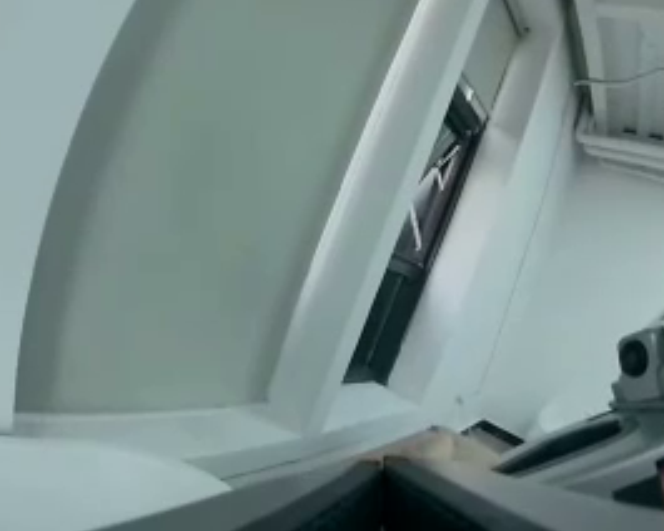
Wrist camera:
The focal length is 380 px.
What's the distance to the spot at x=73, y=184 from the camera position?
A. 0.7 m
B. 0.5 m
Answer: A. 0.7 m
What is the distance between the camera and the spot at x=464, y=226?
A. 3.6 m
B. 1.8 m
Answer: B. 1.8 m
What's the camera depth reading for the spot at x=459, y=8?
A. 2.4 m
B. 1.1 m
Answer: B. 1.1 m
depth from camera for the spot at x=494, y=361
A. 1.6 m
B. 2.6 m
Answer: B. 2.6 m
Calculate the distance from the spot at x=73, y=184 to the spot at x=622, y=216.
A. 3.4 m
B. 10.8 m
C. 6.0 m
Answer: A. 3.4 m
Is distance camera to the spot at x=565, y=391 smaller than 5 m?
A. Yes
B. No
Answer: A. Yes
i need the depth for the spot at x=472, y=422
A. 2.7 m
B. 1.4 m
Answer: A. 2.7 m
Estimate how far from the lens the spot at x=622, y=216 is.
A. 1.2 m
B. 1.7 m
C. 2.5 m
Answer: C. 2.5 m
